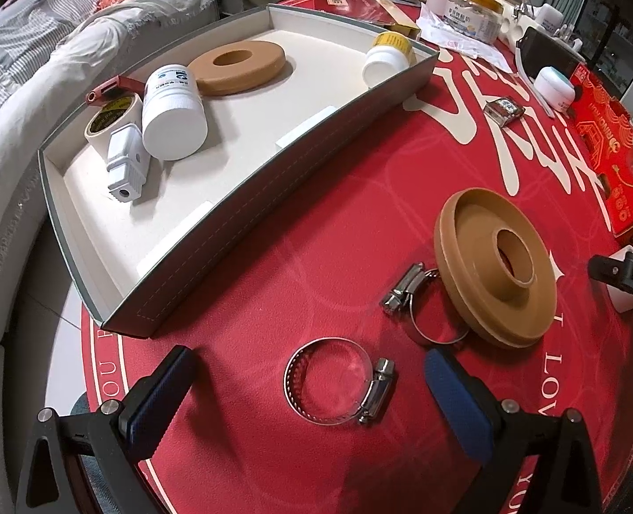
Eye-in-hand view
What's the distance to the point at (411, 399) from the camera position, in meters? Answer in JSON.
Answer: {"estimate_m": 0.103}
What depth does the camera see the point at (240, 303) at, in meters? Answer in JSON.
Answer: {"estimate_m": 0.118}
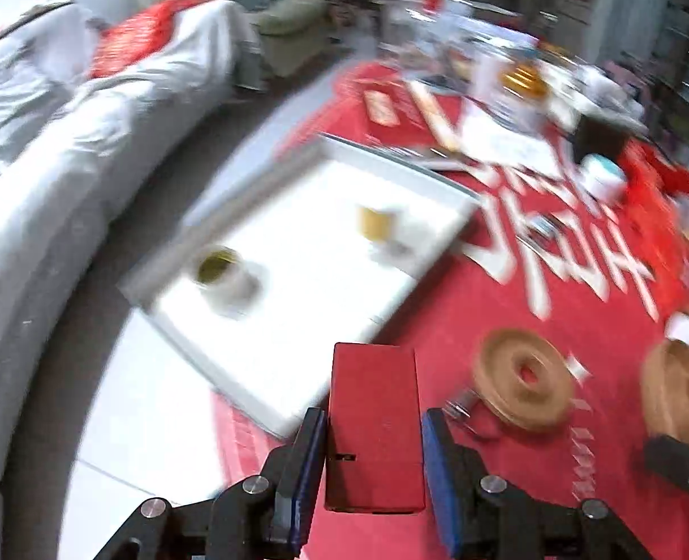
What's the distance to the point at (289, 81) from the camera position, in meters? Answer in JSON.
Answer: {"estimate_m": 1.795}
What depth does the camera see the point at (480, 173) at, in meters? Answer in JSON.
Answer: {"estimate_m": 0.409}
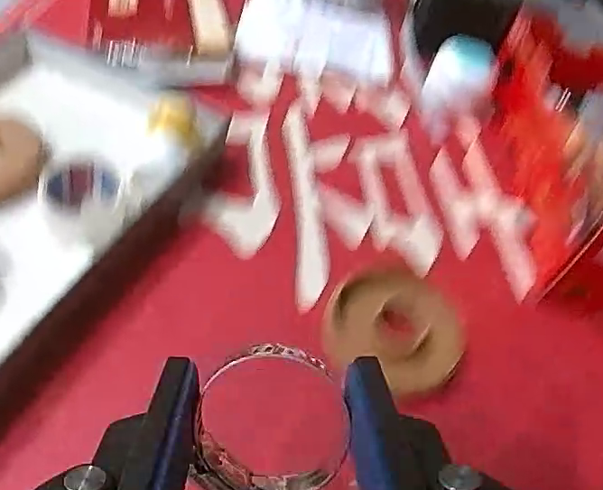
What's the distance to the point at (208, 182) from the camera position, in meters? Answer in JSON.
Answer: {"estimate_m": 0.370}
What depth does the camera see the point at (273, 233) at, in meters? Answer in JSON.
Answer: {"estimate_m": 0.356}
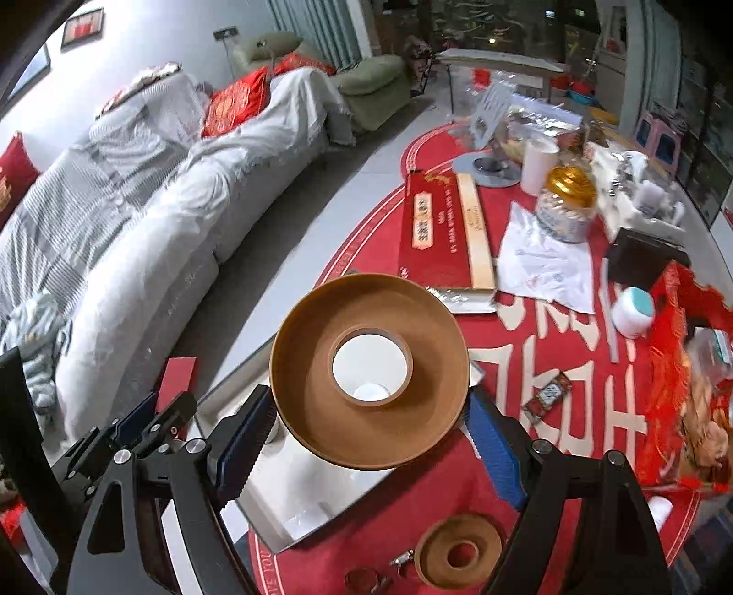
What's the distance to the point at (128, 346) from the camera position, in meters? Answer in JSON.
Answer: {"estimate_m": 0.584}
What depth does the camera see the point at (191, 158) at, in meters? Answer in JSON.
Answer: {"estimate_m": 0.796}
